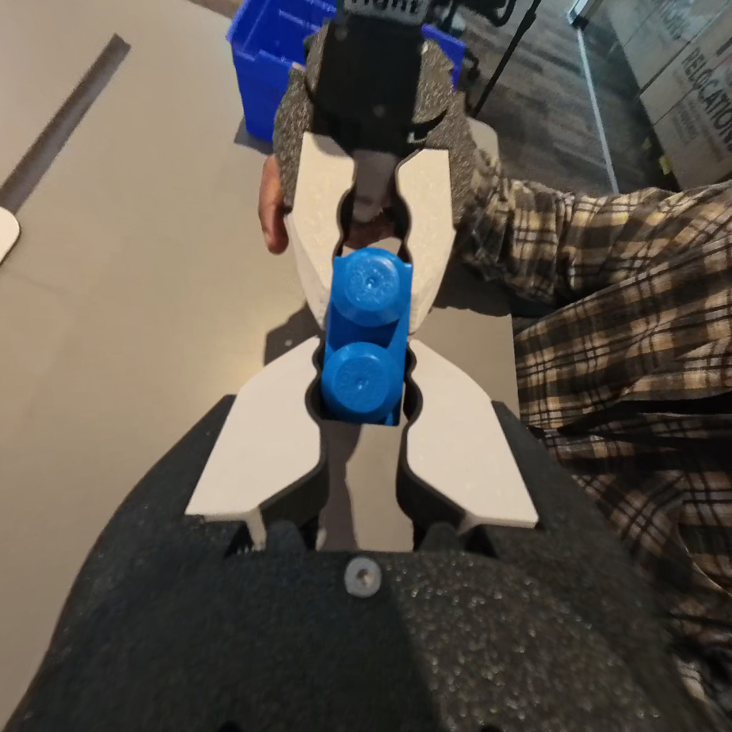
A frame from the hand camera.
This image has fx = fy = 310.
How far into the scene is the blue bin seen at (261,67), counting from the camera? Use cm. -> It's about 33.8 centimetres away.
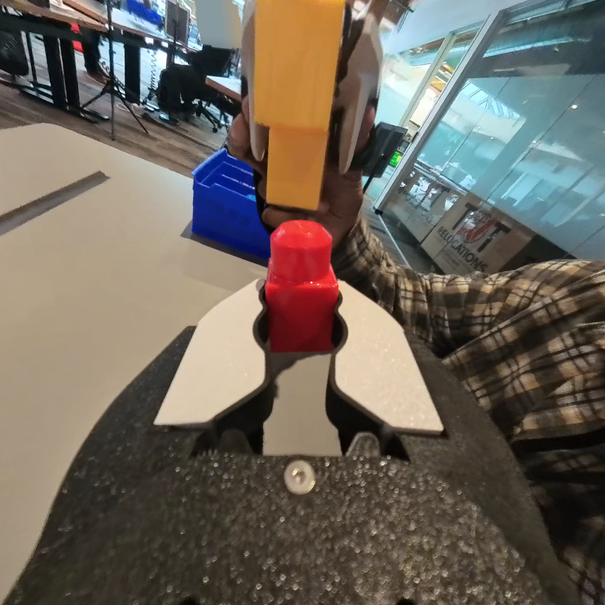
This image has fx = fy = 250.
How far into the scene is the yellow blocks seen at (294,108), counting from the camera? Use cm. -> It's about 10.5 centimetres away.
